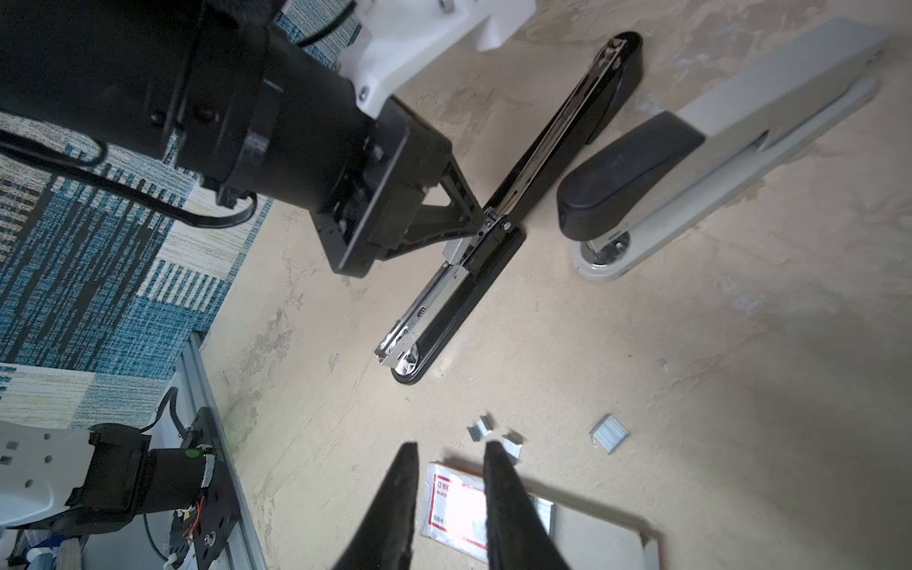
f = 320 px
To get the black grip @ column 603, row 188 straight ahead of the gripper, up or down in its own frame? Up.
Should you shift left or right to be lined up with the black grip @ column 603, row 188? Right.
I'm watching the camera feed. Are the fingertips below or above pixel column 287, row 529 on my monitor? Above.
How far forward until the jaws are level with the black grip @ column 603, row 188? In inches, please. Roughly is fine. 3 in.
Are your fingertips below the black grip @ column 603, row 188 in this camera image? Yes.
